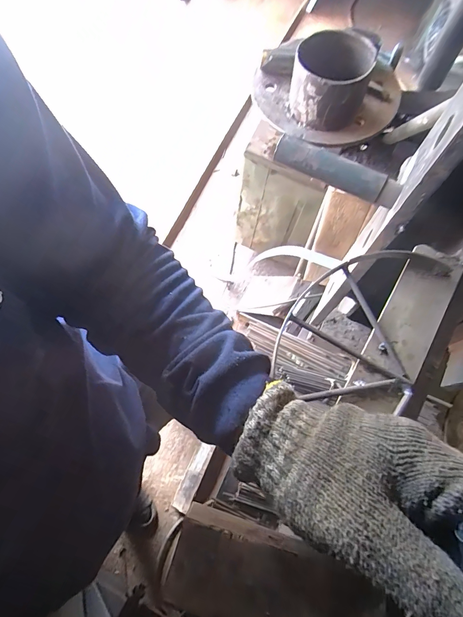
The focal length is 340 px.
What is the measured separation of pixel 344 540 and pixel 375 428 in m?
0.055

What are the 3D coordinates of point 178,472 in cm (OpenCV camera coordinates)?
(-17.7, 54.9, 113.7)

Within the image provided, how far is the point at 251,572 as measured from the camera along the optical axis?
211 mm

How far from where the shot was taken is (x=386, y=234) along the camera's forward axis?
0.388 m

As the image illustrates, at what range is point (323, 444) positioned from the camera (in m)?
0.176

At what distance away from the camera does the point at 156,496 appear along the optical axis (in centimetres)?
111.6

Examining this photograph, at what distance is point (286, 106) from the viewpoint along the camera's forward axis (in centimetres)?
53.8

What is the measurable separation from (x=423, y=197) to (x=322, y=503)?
11.78 inches

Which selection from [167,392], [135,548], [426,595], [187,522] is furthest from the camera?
[135,548]

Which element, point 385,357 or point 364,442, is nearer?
point 364,442

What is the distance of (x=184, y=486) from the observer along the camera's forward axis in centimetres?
108.1

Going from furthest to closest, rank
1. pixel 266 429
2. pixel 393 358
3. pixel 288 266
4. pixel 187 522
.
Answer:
pixel 288 266 → pixel 393 358 → pixel 187 522 → pixel 266 429

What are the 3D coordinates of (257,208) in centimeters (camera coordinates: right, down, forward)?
(8.5, -32.8, 112.0)

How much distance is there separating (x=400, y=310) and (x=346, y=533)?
21.2 cm

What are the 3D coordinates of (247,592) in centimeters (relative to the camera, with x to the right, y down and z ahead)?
(1.0, 17.5, 20.8)

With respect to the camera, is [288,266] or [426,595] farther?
[288,266]

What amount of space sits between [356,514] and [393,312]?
0.200 m

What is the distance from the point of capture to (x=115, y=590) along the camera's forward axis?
3.199 ft

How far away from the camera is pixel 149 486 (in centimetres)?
112.7

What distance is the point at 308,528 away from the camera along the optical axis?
0.164 meters

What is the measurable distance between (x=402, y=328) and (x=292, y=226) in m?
0.860

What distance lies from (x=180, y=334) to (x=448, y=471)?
178 millimetres

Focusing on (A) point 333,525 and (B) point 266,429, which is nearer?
(A) point 333,525
